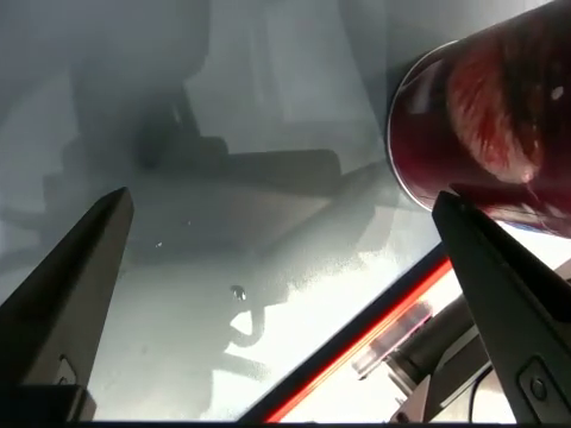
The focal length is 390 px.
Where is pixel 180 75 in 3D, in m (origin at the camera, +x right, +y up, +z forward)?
(-0.038, 0.050, 0.139)

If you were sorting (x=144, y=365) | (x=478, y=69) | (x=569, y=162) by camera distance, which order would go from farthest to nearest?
(x=144, y=365) > (x=478, y=69) > (x=569, y=162)

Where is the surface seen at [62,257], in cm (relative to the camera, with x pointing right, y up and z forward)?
(-5.4, -1.1, 9.0)

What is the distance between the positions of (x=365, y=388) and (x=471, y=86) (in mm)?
128

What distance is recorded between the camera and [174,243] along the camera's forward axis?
0.474 ft

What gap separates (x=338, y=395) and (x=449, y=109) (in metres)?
0.122

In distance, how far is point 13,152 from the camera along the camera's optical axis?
0.129 m

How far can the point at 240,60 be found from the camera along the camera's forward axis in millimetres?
143

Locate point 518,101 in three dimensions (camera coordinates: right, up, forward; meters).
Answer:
(0.057, 0.028, 0.101)

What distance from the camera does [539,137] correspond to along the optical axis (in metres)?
0.096

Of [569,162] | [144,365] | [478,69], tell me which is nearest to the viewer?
[569,162]

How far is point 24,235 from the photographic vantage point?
0.132 m

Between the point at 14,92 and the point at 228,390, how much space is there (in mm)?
137

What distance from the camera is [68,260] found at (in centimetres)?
9.0

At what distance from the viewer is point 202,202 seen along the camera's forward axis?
0.477 ft

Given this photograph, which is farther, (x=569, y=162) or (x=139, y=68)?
(x=139, y=68)

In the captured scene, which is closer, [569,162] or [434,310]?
[569,162]

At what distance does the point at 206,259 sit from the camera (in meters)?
0.148

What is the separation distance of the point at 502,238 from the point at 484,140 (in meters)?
0.028

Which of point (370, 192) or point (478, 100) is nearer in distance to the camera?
point (478, 100)

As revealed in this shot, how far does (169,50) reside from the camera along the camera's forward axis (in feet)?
0.449

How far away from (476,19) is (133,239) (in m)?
0.158

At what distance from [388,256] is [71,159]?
0.128 meters
